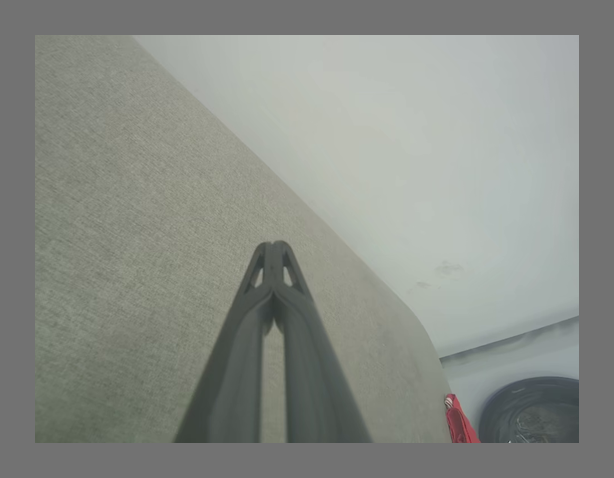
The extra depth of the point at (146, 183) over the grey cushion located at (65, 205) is 5.6 cm.
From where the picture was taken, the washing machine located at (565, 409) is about 85.7 cm away.
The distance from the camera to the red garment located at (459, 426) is 46.8 cm.
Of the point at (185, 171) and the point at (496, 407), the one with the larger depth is the point at (496, 407).
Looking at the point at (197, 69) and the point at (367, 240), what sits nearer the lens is the point at (197, 69).
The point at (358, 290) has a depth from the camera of 42.8 cm.
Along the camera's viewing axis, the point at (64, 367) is 12.5 cm out.
